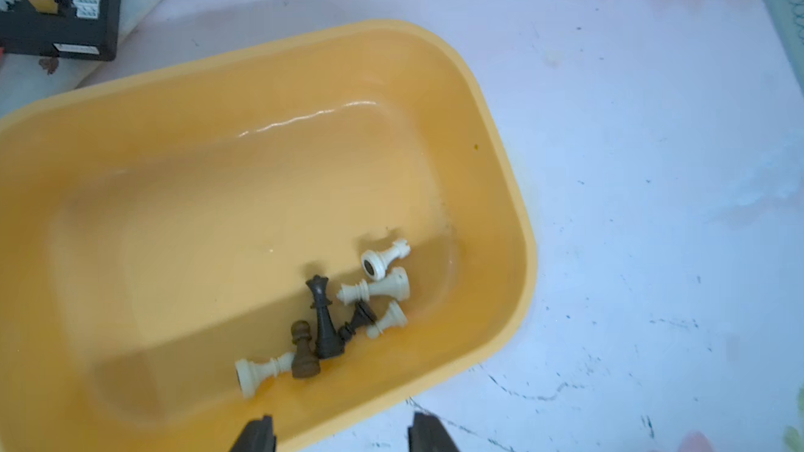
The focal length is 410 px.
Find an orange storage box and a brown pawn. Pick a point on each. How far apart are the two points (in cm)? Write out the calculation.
Orange storage box: at (150, 206), depth ≈ 23.0 cm
Brown pawn: at (304, 368), depth ≈ 21.8 cm
Gap across the image ≈ 11.9 cm
Depth gap = 23.0 - 21.8 = 1.2 cm
Straight-line distance = √(gap across the image² + depth gap²) = √(11.9² + 1.2²) = 12.0 cm
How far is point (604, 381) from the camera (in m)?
0.27
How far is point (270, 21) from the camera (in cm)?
26.5
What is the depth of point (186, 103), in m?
0.20
